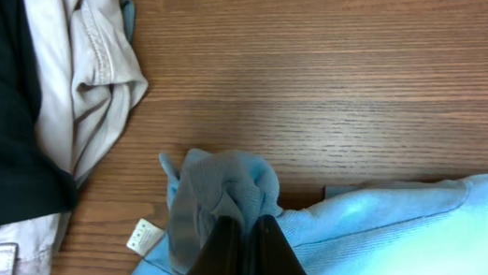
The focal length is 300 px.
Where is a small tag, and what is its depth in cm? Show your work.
Pixel: (147, 233)
Edge pixels: (136, 251), (153, 224)
Apparent size = √((153 - 136)² + (251 - 224)²) = 32 px
True size ≈ 2.6 cm
Depth = focal length · true size / apparent size = 300 · 2.6 / 32 = 24.4 cm
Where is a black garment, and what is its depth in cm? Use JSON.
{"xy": [12, 188], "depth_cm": 15.6}
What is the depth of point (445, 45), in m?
0.260
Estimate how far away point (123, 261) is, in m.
0.252
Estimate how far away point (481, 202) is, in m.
0.226
